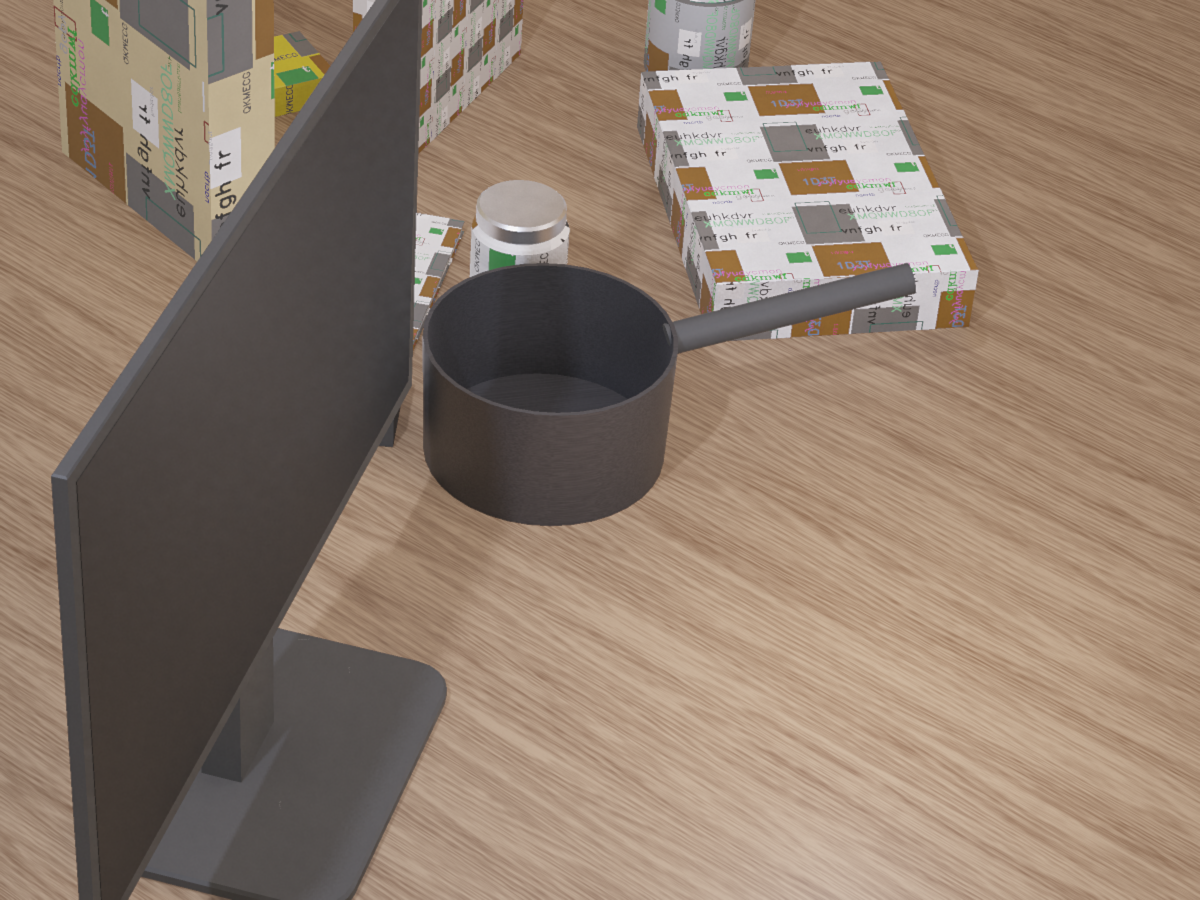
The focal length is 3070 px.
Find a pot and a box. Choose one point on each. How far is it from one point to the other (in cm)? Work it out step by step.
Pot: at (577, 366), depth ≈ 214.8 cm
Box: at (802, 192), depth ≈ 226.8 cm
Gap across the image ≈ 21.2 cm
Depth gap = 226.8 − 214.8 = 12.0 cm
Total distance = √(gap across the image² + depth gap²) = √(21.2² + 12.0²) = 24.4 cm
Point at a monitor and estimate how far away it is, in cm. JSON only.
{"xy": [246, 519], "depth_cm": 167.2}
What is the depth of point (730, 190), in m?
2.264
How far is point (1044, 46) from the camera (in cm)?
255.7
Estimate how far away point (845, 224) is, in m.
2.239
